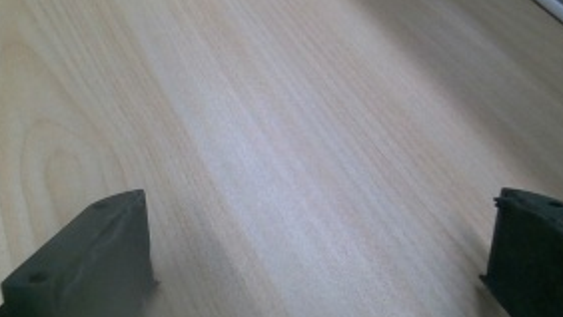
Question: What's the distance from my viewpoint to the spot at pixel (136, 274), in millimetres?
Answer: 93mm

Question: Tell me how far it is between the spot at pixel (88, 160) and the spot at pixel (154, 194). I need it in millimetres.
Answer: 28mm

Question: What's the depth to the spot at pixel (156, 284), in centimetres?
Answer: 11.9cm

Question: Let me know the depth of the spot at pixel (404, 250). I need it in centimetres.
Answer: 14.0cm

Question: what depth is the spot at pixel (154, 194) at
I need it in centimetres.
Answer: 14.8cm

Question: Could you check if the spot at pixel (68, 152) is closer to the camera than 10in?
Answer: yes

